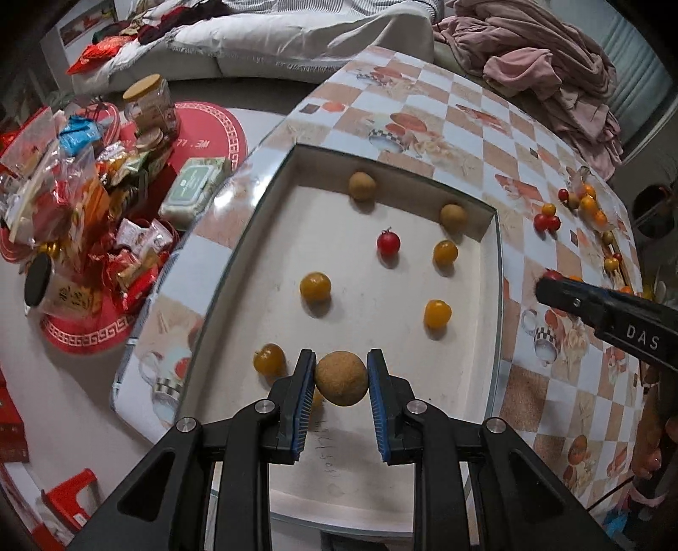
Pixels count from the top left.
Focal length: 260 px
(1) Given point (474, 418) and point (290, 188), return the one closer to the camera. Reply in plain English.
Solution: Point (474, 418) is closer.
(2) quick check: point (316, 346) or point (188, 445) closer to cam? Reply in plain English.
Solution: Point (188, 445) is closer to the camera.
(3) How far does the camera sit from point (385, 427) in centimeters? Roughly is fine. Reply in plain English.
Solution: Approximately 7 cm.
